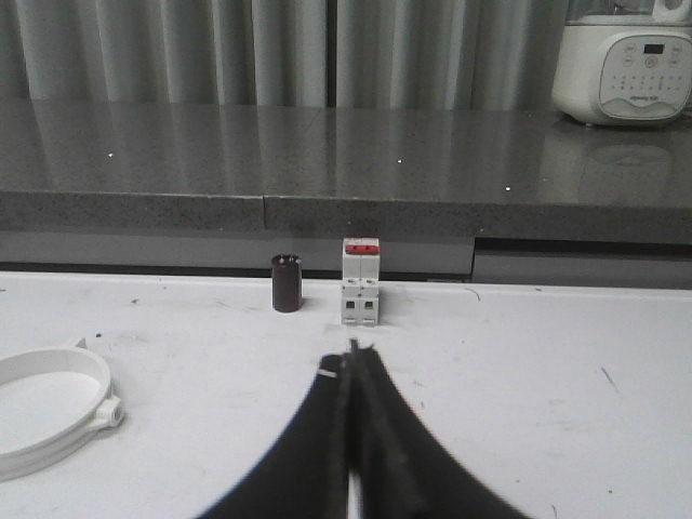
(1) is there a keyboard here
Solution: no
(2) Does the camera see the point at [651, 491] from a shorter distance than the point at [128, 233]?
Solution: yes
(3) white appliance visible?
Solution: yes
